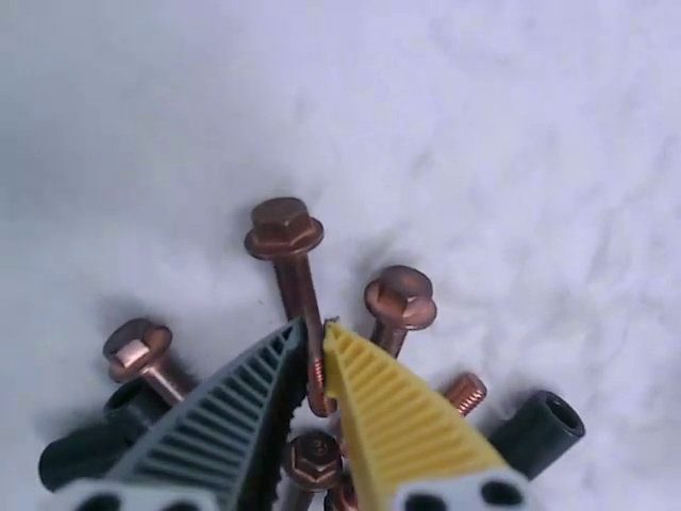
Estimate the distance from the camera to the bolt at (285, 228).
Answer:
12.8 centimeters, roughly.
From the camera's viewpoint, is the point at (129, 216) closer in than the point at (438, 80)? Return a boolean.
Answer:
False
Distance from the point at (655, 295) to the bolt at (285, 228)?
Answer:
Straight line: 11.2 centimeters.
What's the distance to the point at (555, 48) from the camera position?
Answer:
11.6 centimeters.
Does the point at (655, 295) fall at a range of less than 6 centimeters from the camera? Return a boolean.
Answer:
False
Work out how far the point at (446, 258) is from the camera's viewpoint.
Answer:
Somewhere near 14.2 centimeters.
Give the depth of the point at (249, 49) relative to the camera.
Answer:
It's about 11.9 centimeters away.
